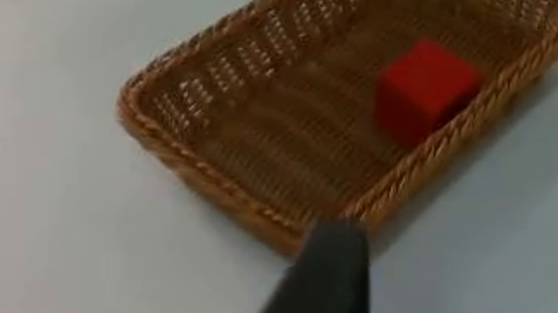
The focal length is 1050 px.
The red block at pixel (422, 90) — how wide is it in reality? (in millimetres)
69 millimetres.
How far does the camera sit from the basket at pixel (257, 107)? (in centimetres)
71.4 centimetres.
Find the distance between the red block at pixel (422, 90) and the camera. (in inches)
25.4 inches.
